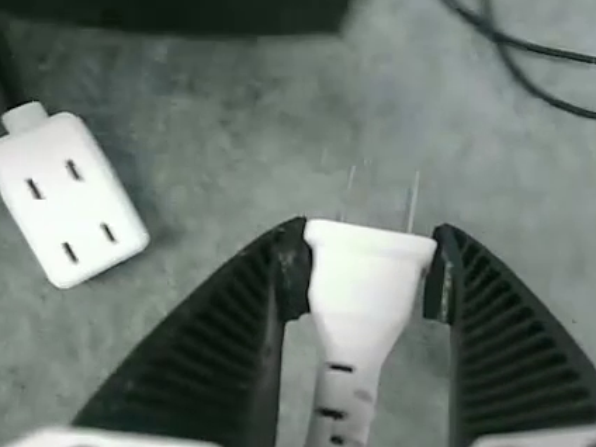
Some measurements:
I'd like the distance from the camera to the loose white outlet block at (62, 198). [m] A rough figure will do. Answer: around 0.20 meters
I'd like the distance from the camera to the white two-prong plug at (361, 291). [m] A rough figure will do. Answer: around 0.12 meters
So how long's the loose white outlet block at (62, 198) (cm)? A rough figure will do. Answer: around 6 centimeters
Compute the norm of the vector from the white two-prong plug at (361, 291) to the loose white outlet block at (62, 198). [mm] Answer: around 126 millimeters
